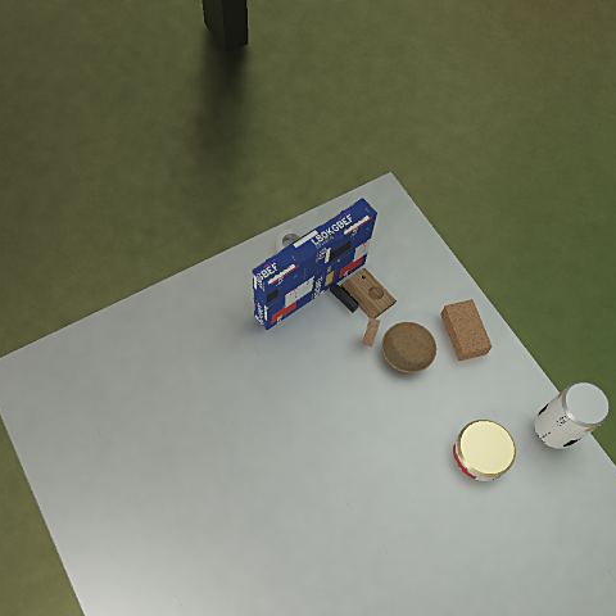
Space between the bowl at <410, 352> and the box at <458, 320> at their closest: 1.3 in
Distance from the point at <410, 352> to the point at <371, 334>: 3.1 in
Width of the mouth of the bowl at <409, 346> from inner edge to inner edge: 3.2 in
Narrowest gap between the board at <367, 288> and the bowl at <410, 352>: 1.3 in
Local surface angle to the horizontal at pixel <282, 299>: 90°
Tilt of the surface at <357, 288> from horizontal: 1°
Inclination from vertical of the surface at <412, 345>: 89°
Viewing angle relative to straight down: 26°
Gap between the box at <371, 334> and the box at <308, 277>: 3.8 in
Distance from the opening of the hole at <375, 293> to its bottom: 0.3 in
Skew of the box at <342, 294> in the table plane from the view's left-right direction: 48°
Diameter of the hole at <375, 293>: 1.0 in
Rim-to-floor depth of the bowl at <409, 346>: 0.7 in
